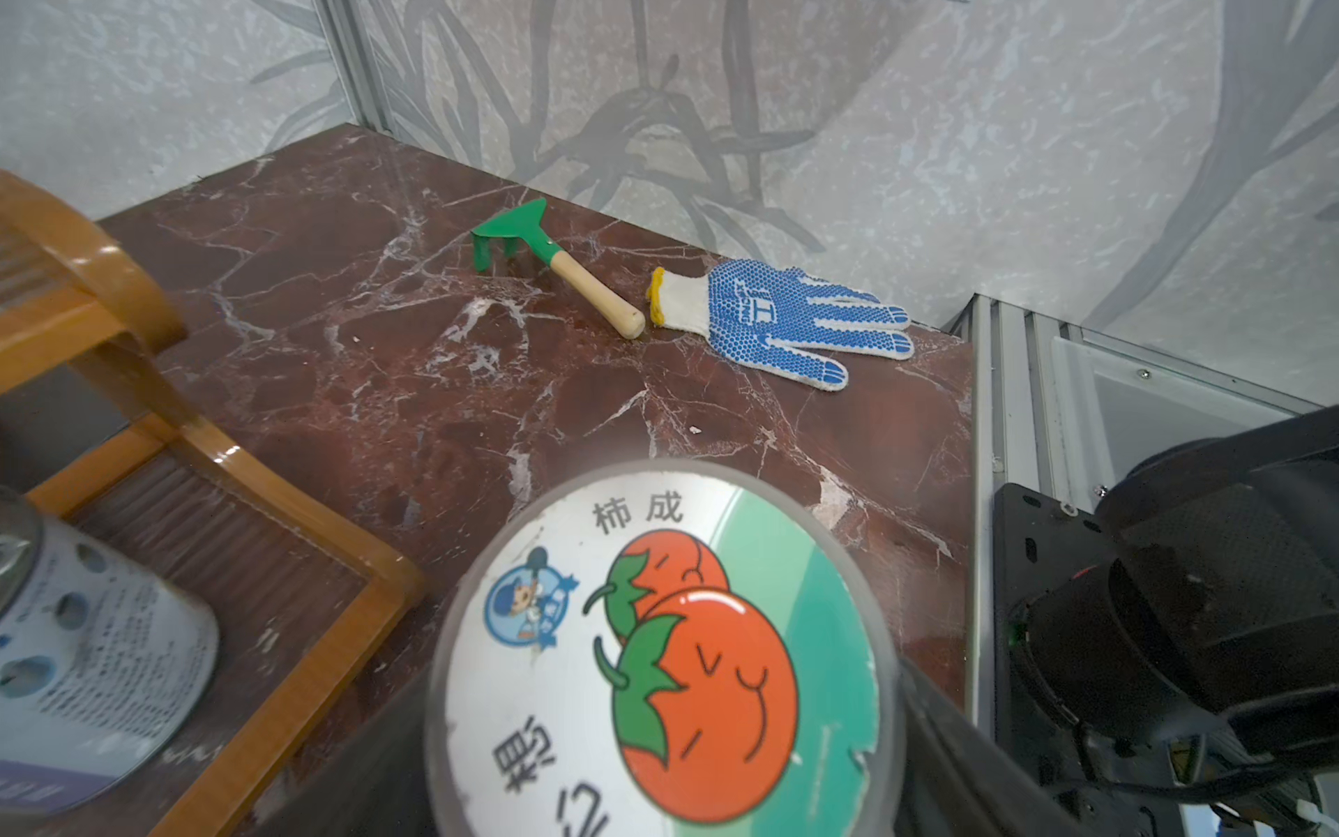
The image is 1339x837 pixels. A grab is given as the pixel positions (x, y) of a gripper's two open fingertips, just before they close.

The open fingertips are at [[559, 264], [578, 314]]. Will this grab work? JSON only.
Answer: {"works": false, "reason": "finger_hits_object"}

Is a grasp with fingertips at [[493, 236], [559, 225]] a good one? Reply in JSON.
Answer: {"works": false, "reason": "slips"}

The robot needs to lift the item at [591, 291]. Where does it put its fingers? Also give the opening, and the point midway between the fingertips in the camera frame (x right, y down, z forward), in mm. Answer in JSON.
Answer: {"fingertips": [[513, 287], [594, 270]], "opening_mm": 69, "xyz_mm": [-93, -106, 388]}

